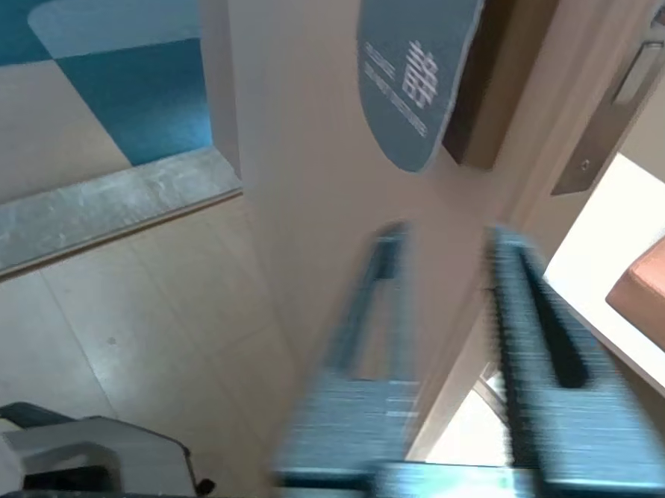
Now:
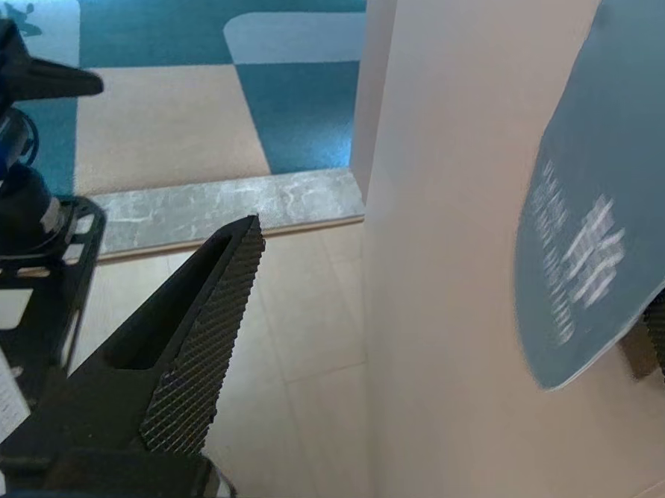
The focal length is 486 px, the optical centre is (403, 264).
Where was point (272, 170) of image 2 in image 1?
[132, 162]
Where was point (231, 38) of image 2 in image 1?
[41, 31]
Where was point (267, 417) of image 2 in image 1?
[196, 393]
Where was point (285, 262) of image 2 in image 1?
[173, 248]
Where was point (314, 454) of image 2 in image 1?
[251, 411]
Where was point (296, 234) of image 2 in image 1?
[177, 219]
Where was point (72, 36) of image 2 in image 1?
out of view
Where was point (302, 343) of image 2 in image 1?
[212, 318]
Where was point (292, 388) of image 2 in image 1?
[213, 360]
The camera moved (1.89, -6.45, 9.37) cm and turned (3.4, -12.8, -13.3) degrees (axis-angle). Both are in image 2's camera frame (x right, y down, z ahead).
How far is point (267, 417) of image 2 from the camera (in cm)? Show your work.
In image 1: (196, 393)
Lens distortion: small
Without the rotation = (196, 393) rotated by (-3.4, 12.8, 13.3) degrees = (287, 377)
Parallax in y = 377 - 417 = -40 px
Pixels from centre = 377 - 264 = 113 px
Depth = (focal length × move down - pixels from centre × move ahead) / parallax = (486 × (-6.45) - 113 × 9.37) / (-40) = (-3134.7 - 1058.81) / (-40) = -4193.51 / (-40) = 104.8 cm
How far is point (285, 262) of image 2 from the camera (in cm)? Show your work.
In image 1: (173, 248)
Lens distortion: small
Without the rotation = (173, 248) rotated by (-3.4, 12.8, 13.3) degrees = (300, 240)
Parallax in y = 240 - 262 = -22 px
Pixels from centre = 240 - 264 = -24 px
Depth = (focal length × move down - pixels from centre × move ahead) / parallax = (486 × (-6.45) - (-24) × 9.37) / (-22) = (-3134.7 - (-224.88)) / (-22) = -2909.82 / (-22) = 132.3 cm
